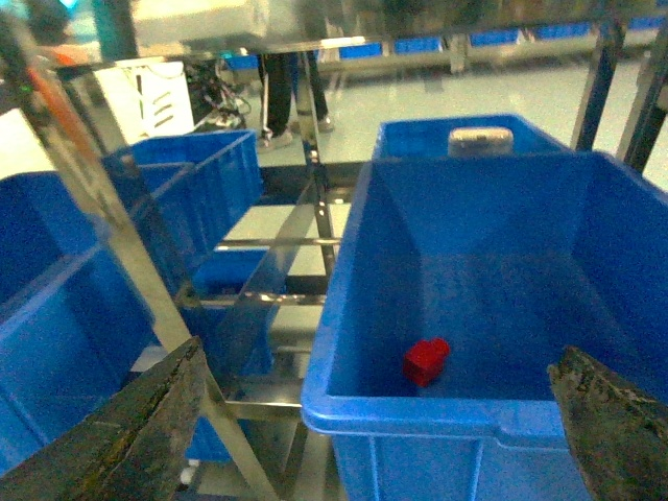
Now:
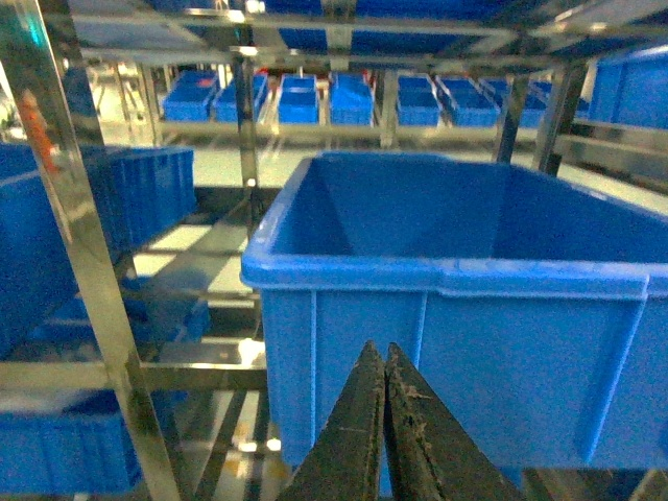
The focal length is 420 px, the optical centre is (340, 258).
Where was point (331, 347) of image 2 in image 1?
[391, 465]
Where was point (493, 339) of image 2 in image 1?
[555, 470]
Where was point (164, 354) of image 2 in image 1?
[244, 391]
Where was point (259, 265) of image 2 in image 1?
[318, 414]
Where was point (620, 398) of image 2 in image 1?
out of view
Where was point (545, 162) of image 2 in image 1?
[645, 118]
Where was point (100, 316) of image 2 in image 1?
hidden
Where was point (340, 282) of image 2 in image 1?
[396, 432]
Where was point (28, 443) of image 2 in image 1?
hidden
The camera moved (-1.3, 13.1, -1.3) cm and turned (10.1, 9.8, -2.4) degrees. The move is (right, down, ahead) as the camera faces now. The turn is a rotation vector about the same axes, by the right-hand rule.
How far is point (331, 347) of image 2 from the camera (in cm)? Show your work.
Match in image 1: (391, 465)
Lens distortion: small
With the camera's turn undone = (391, 465) rotated by (-10.1, -9.8, 2.4) degrees = (309, 566)
Disparity in y = 566 - 347 = 219 px
Pixels from centre = 566 - 258 = 308 px
Depth = (focal length × move down - pixels from centre × move ahead) / disparity = (420 × 13.1 - 308 × (-1.3)) / 219 = (5502 - (-400.4)) / 219 = 5902.4 / 219 = 27.0 cm
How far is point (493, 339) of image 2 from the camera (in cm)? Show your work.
Match in image 1: (555, 470)
Lens distortion: small
With the camera's turn undone = (555, 470) rotated by (-10.1, -9.8, 2.4) degrees = (478, 561)
Disparity in y = 561 - 339 = 222 px
Pixels from centre = 561 - 258 = 303 px
Depth = (focal length × move down - pixels from centre × move ahead) / disparity = (420 × 13.1 - 303 × (-1.3)) / 222 = (5502 - (-393.9)) / 222 = 5895.9 / 222 = 26.6 cm
